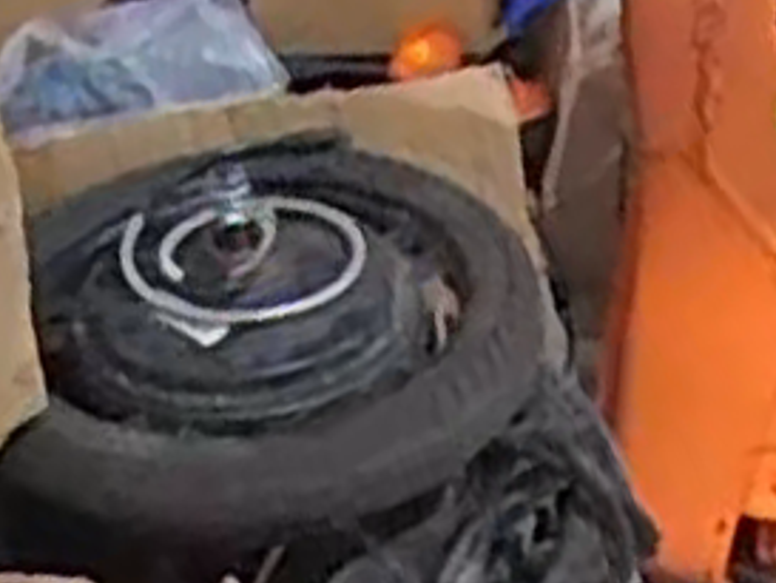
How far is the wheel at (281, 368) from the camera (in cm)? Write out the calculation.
Endpoints: (40, 347), (562, 351)
Physical size ≈ 33.8 cm
Size in pixels = √((562 - 40)² + (351 - 347)²) = 522 px
Focal length ≈ 1980 px
Depth = focal length × physical size / size in pixels = 1980 × 33.8 / 522 = 128.2 cm
